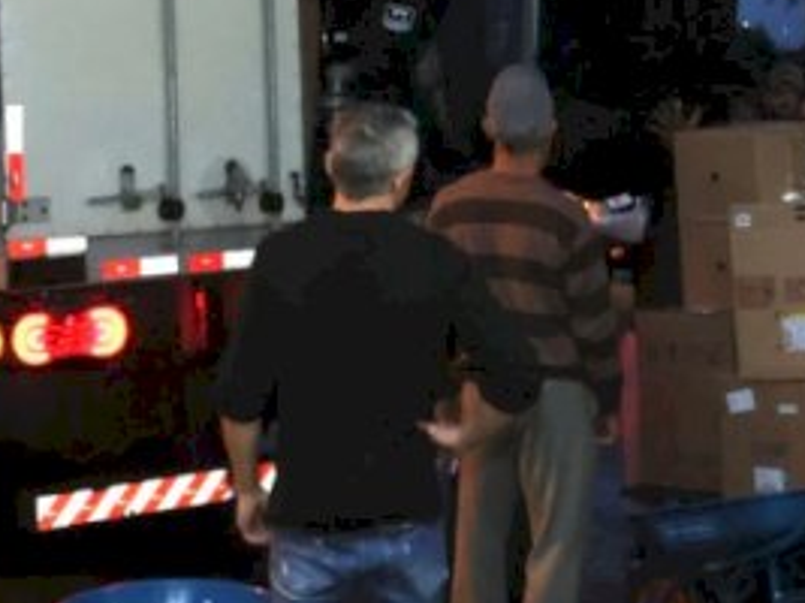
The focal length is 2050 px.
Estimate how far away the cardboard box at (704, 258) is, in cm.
723.4
